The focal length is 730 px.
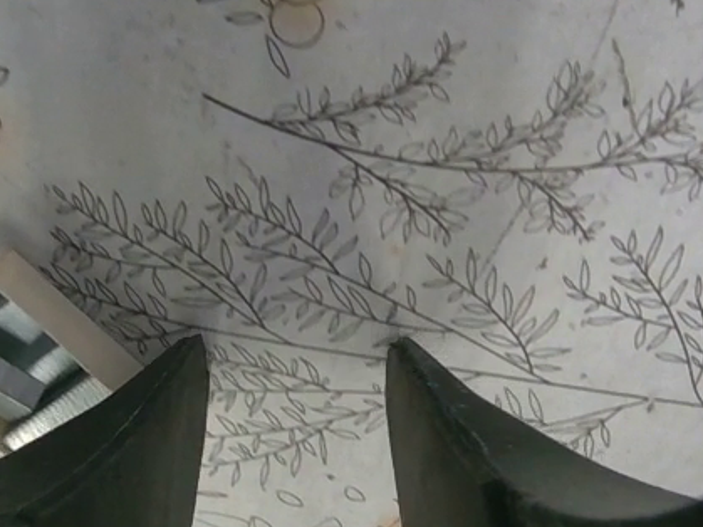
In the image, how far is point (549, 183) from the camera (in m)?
0.137

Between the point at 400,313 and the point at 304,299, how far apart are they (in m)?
0.020

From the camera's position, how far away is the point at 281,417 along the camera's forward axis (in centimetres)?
16.0

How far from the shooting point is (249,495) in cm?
17.2

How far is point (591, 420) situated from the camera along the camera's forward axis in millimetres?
169

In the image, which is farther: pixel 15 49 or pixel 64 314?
pixel 64 314

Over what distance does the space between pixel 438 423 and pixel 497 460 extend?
0.52 inches

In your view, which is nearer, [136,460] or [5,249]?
[136,460]

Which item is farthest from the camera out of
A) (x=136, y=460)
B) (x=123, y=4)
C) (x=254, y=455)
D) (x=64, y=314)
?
(x=254, y=455)

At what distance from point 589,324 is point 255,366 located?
0.230 ft

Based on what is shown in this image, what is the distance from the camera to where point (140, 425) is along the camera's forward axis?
9.4cm

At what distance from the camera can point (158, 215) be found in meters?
0.132

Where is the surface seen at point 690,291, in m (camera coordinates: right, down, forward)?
(0.069, 0.006, 0.153)

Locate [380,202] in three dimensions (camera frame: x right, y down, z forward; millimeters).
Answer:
(5, -11, 135)

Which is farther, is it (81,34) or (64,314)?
(64,314)

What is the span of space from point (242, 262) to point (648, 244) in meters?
0.079

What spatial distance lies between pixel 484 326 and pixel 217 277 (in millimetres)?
56

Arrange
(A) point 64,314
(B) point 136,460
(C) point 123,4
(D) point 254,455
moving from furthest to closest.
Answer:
(D) point 254,455
(A) point 64,314
(C) point 123,4
(B) point 136,460

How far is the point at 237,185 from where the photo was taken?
131mm

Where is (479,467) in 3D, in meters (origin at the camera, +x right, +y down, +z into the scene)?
(0.014, 0.023, 0.082)

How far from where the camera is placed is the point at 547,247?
144mm

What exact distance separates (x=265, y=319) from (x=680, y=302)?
0.085 metres

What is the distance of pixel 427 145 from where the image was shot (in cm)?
13.0
